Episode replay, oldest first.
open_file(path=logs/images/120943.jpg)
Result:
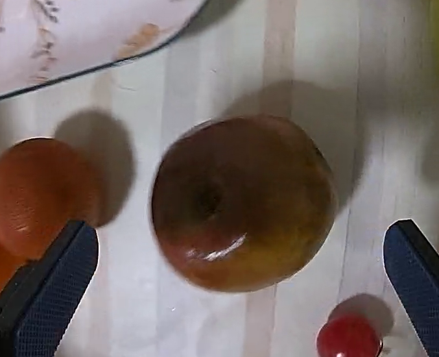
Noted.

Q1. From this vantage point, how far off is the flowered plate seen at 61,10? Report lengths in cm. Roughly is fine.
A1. 18

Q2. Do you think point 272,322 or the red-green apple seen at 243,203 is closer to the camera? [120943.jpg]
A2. red-green apple seen at 243,203

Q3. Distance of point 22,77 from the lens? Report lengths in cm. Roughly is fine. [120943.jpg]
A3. 18

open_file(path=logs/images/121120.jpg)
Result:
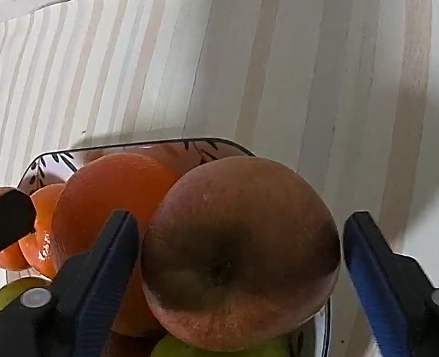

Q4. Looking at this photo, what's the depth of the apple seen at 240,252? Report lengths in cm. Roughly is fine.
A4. 10

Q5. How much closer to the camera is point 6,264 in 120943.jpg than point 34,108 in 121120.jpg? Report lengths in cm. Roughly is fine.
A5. 18

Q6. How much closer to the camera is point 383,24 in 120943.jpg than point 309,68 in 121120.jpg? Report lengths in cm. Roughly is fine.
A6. 4

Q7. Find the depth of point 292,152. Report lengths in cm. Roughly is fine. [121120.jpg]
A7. 19

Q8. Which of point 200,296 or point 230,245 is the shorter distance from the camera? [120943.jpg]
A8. point 230,245

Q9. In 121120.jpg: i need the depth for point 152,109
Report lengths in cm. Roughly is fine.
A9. 26

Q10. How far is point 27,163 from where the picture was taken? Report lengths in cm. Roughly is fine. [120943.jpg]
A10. 16

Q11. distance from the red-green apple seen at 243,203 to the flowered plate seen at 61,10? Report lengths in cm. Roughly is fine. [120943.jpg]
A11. 15

